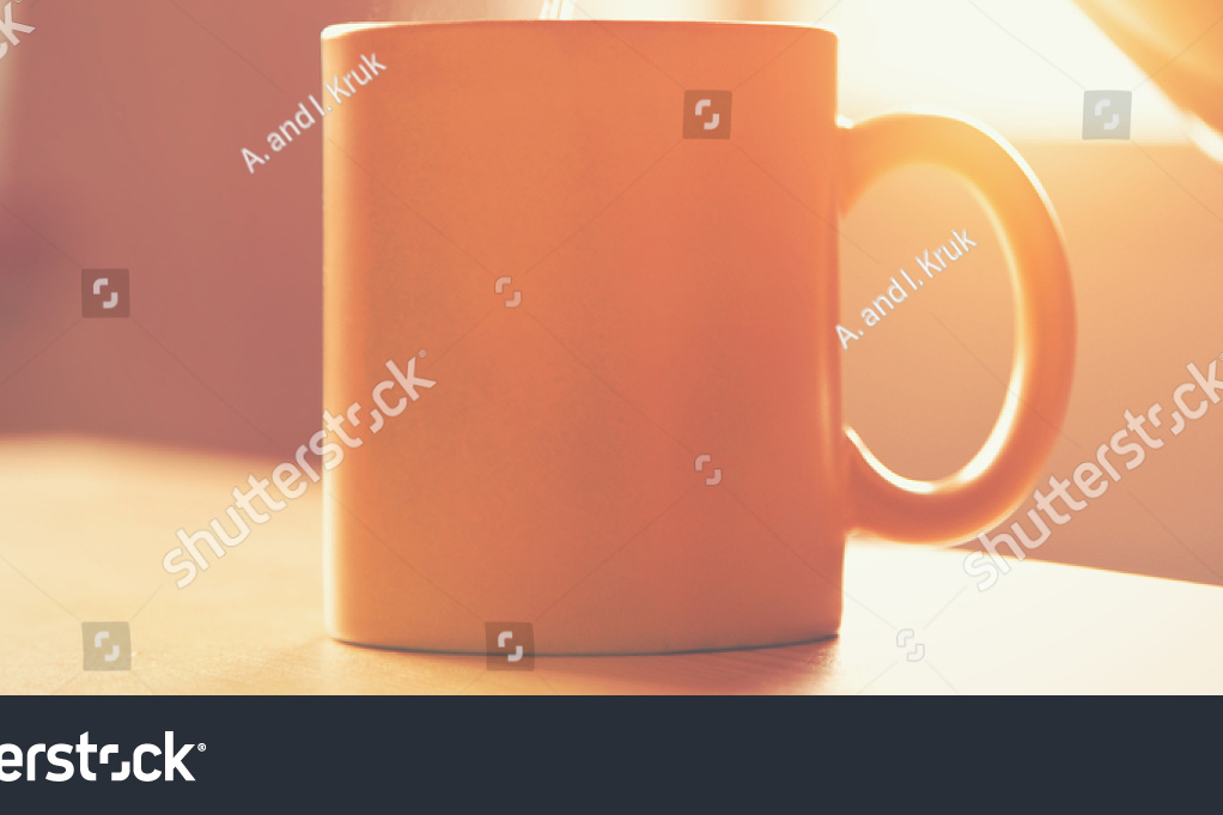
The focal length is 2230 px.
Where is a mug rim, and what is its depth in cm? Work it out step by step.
Location: (557, 25)
Edges: (320, 32), (833, 29)
Span in pixels = √((833 − 320)² + (32 − 29)²) = 513 px
True span ≈ 8.2 cm
Distance = focal length × true span ÷ span in pixels = 2230 × 8.2 ÷ 513 = 35.6 cm
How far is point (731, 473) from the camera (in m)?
0.342
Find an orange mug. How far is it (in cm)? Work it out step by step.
Location: (625, 338)
Edges: (328, 338), (1071, 333)
Span in pixels = √((1071 − 328)² + (338 − 333)²) = 743 px
True span ≈ 11.4 cm
Distance = focal length × true span ÷ span in pixels = 2230 × 11.4 ÷ 743 = 34.2 cm
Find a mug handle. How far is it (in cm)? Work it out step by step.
Location: (1032, 344)
Edges: (971, 125), (974, 530)
Span in pixels = √((974 − 971)² + (530 − 125)²) = 405 px
True span ≈ 6.6 cm
Distance = focal length × true span ÷ span in pixels = 2230 × 6.6 ÷ 405 = 36.3 cm
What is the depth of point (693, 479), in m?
0.339
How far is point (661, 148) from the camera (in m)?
0.341
